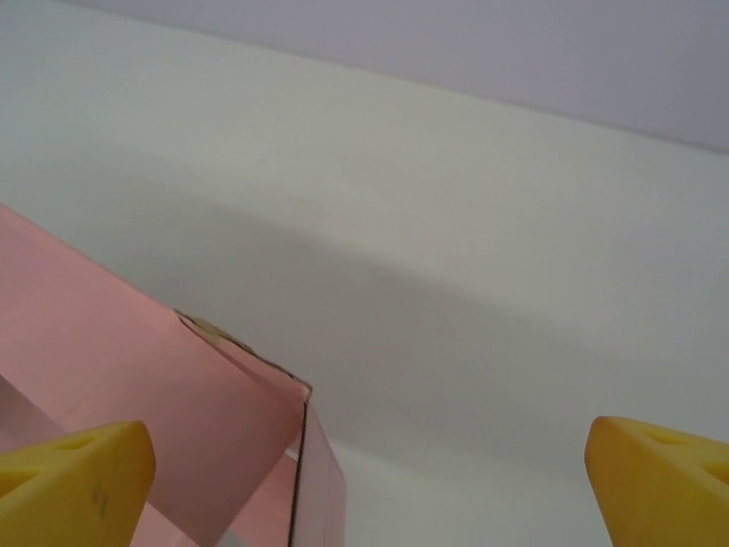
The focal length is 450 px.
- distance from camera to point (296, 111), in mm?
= 467
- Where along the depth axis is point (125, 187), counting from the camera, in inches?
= 15.9
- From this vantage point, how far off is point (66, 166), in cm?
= 41.6
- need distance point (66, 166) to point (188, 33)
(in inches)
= 9.6
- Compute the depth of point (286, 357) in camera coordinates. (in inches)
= 12.4
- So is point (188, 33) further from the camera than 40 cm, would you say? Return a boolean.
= true
